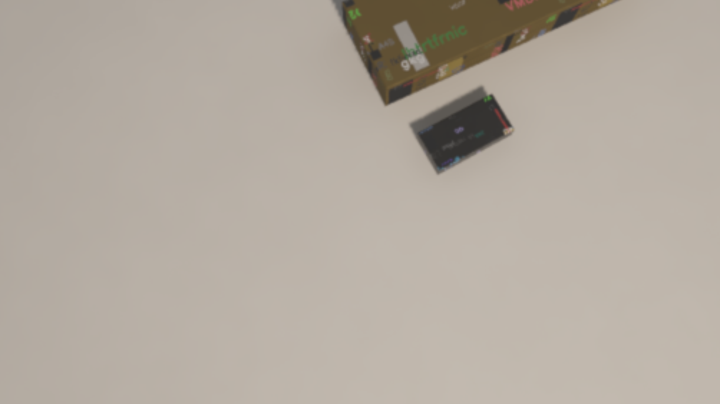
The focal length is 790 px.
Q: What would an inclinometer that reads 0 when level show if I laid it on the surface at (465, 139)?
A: 0 degrees.
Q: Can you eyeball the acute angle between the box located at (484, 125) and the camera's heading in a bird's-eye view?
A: 66 degrees.
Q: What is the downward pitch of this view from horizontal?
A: 79 degrees.
